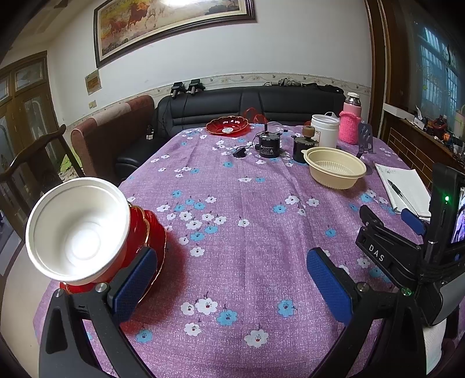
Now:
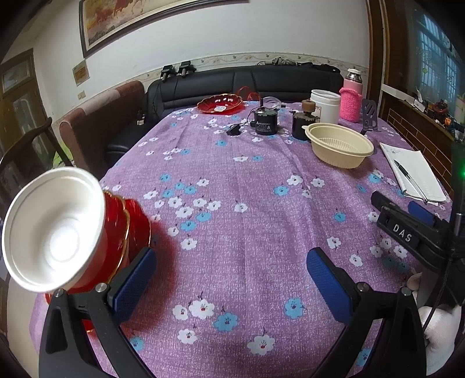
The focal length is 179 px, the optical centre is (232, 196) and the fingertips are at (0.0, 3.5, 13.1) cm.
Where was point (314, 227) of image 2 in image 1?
[306, 241]
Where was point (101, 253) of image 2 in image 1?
[123, 254]
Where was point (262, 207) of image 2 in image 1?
[262, 223]
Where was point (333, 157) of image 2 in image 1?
[328, 179]
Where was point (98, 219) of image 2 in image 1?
[124, 225]
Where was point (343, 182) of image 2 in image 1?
[336, 202]
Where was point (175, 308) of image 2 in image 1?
[183, 305]
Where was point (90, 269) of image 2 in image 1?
[111, 269]
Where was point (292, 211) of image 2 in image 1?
[288, 227]
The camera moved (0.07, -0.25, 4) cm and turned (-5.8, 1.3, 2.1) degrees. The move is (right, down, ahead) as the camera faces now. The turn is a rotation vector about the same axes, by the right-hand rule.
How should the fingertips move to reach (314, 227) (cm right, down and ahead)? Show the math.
In image 1: (306, 241)
Lens distortion: small
With the camera's turn undone = (306, 241) rotated by (5.8, -1.3, -2.1) degrees = (301, 219)
Shift in x = 301 − 314 = -13 px
Pixels from centre = 301 − 232 = 69 px
Depth = (focal length × move right − pixels from centre × move ahead) ÷ shift = (179 × 0.07 − 69 × 4) ÷ (-13) = (12.53 − 276) ÷ (-13) = -263.47 ÷ (-13) = 20.3 cm
Right of the camera ≈ 10.2 cm
Down from the camera ≈ 3.9 cm
Offset = (right, down, depth) − fingertips = (10.2, 3.9, 20.3) − (0.0, 3.5, 13.1) = (10.2, 0.4, 7.2) cm
Is that point where the fingertips would close? no
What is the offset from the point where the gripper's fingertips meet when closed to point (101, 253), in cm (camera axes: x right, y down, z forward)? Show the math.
In image 1: (123, 254)
Lens distortion: too large to triangulate
Estimated depth ≈ 13.0 cm
Right of the camera ≈ -12.4 cm
Down from the camera ≈ 5.4 cm
Offset = (right, down, depth) − fingertips = (-12.4, 5.4, 13.0) − (0.0, 3.5, 13.1) = (-12.4, 1.9, -0.1) cm
Is that point where the fingertips would close? no
